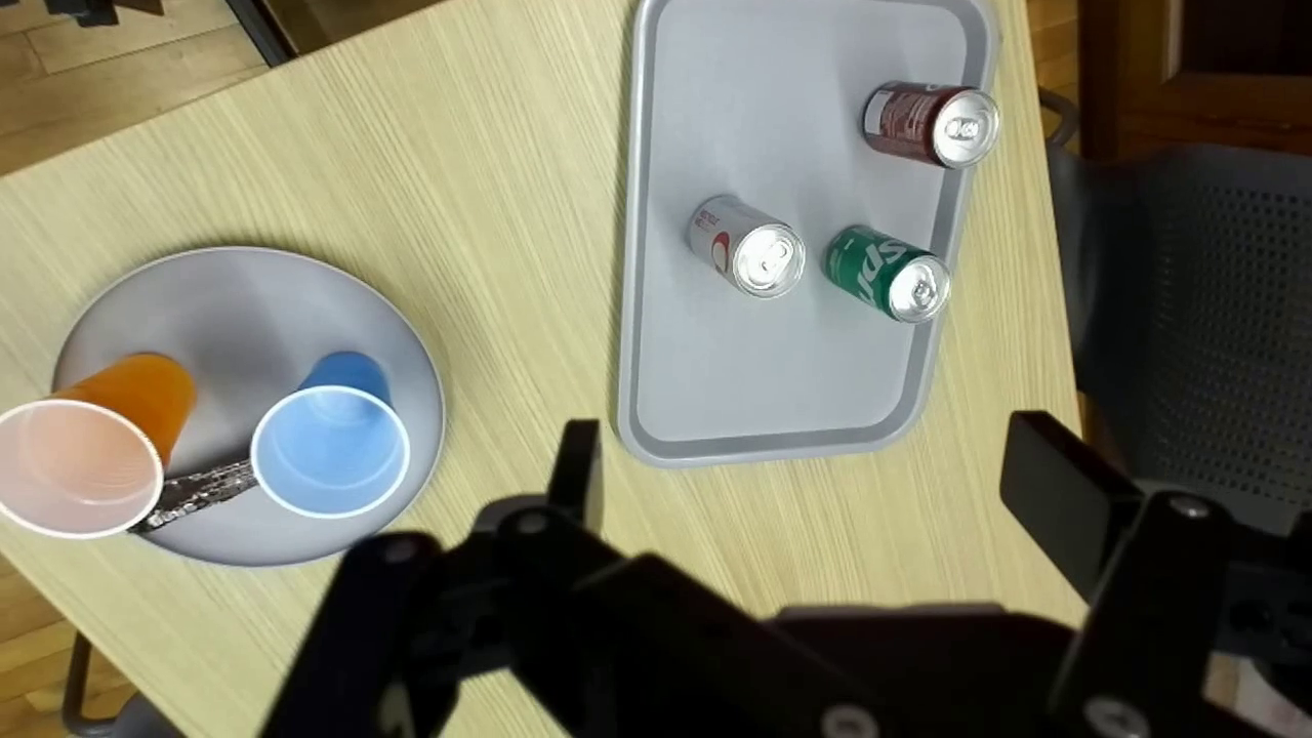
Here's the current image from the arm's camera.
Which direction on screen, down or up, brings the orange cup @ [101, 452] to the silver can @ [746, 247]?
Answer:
up
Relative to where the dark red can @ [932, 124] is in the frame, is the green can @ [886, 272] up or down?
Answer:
down
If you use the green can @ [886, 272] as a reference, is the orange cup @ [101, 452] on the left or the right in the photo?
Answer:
left
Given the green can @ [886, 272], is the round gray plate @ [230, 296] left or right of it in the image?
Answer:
left
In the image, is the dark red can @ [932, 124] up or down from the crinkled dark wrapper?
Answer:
up
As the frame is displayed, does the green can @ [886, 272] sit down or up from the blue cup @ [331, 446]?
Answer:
up
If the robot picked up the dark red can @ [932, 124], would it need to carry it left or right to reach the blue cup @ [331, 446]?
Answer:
left
